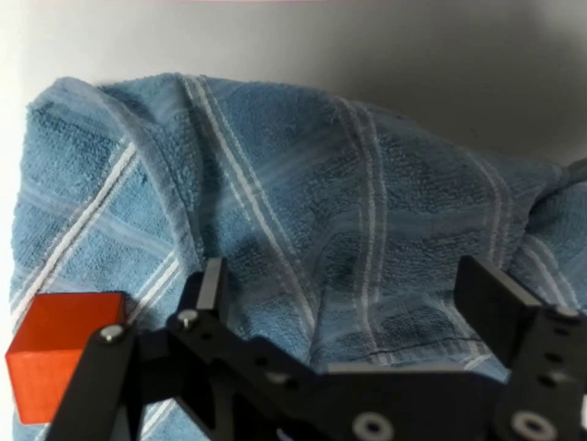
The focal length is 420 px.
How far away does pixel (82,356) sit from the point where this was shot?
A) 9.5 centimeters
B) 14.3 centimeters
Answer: A) 9.5 centimeters
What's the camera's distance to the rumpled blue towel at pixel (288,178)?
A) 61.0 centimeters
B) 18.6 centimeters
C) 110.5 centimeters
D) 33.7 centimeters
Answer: B) 18.6 centimeters
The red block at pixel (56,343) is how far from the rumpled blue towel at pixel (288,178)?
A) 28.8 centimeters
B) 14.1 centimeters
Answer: B) 14.1 centimeters
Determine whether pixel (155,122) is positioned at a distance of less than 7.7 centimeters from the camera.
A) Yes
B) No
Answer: B) No
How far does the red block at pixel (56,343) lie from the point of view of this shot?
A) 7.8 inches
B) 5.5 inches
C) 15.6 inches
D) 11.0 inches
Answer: A) 7.8 inches
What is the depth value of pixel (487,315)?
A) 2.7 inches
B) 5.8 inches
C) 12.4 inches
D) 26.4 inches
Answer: B) 5.8 inches
